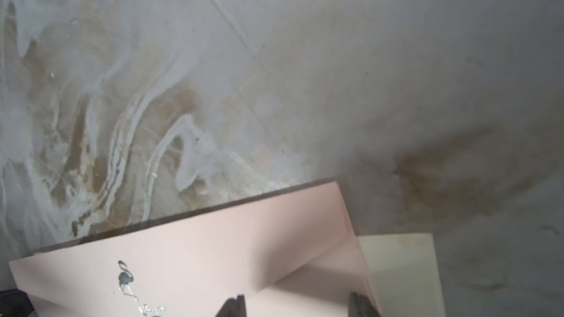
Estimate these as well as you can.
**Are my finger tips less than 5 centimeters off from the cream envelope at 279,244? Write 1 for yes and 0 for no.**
1

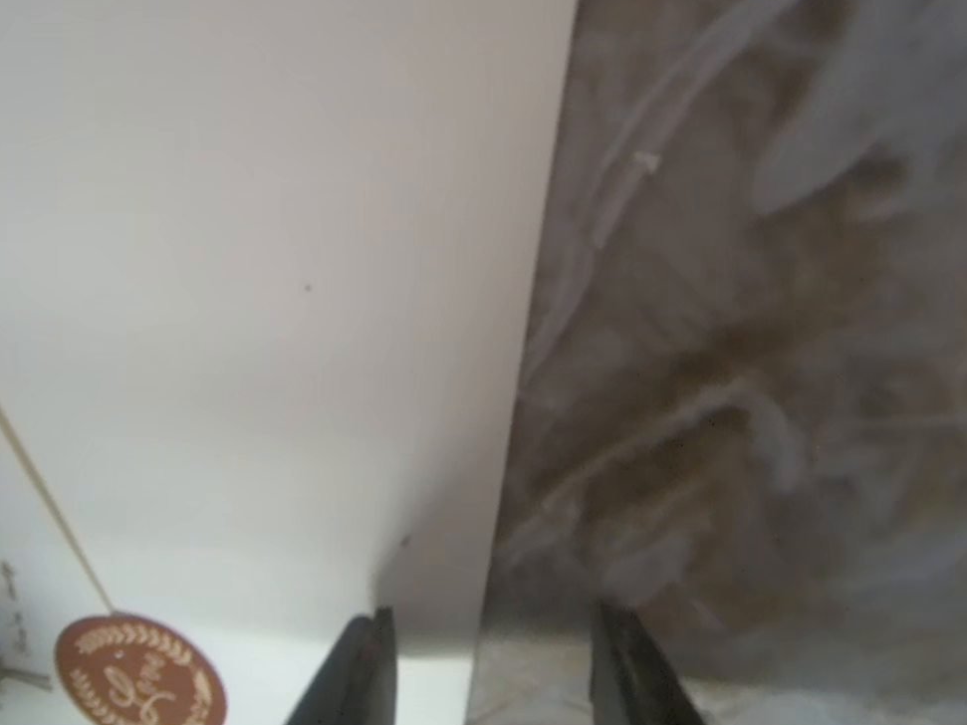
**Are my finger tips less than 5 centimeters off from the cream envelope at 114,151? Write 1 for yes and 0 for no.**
0

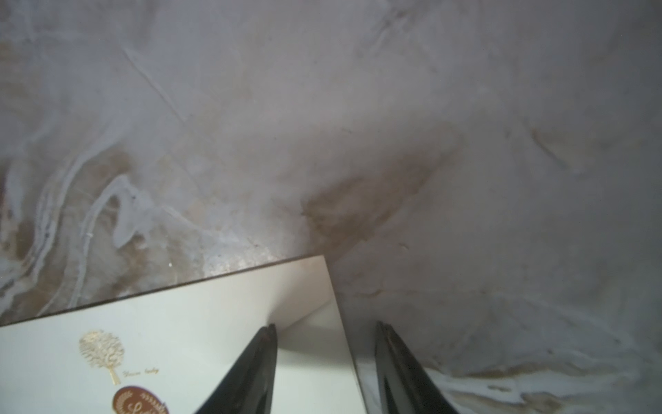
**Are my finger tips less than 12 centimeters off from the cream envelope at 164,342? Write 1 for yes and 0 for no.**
1

